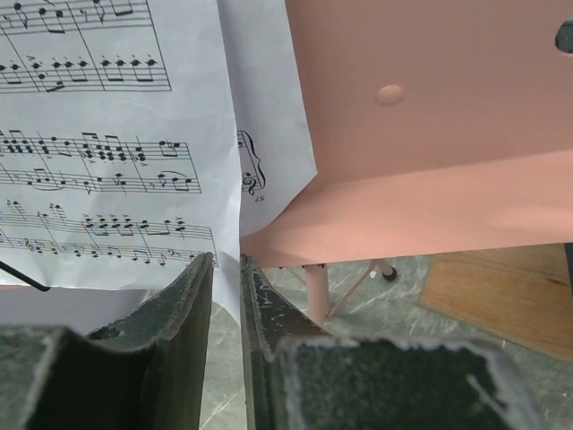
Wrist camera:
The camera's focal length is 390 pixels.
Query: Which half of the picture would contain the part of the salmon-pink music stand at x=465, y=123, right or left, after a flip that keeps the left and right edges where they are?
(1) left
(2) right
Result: 2
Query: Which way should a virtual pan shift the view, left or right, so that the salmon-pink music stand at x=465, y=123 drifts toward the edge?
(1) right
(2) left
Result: 2
